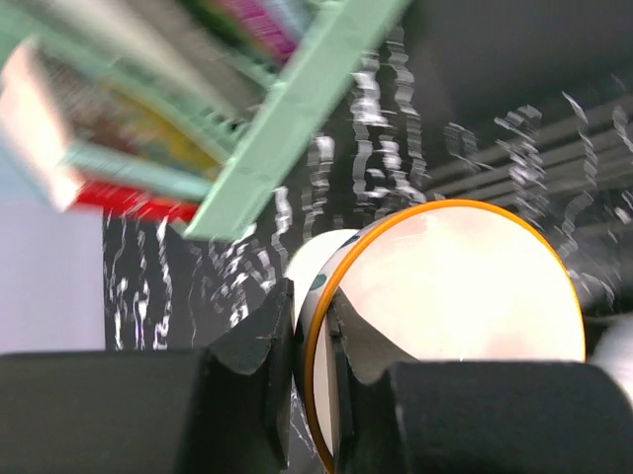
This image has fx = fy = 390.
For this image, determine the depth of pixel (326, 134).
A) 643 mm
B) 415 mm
B) 415 mm
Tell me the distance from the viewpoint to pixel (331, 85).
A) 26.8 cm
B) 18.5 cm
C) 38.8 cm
C) 38.8 cm
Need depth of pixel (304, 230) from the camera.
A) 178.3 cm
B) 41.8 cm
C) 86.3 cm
B) 41.8 cm
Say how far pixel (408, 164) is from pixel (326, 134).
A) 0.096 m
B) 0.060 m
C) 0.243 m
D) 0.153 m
A) 0.096 m
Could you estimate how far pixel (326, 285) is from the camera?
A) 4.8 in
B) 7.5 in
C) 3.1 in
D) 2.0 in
A) 4.8 in
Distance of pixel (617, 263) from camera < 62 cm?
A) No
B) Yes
B) Yes
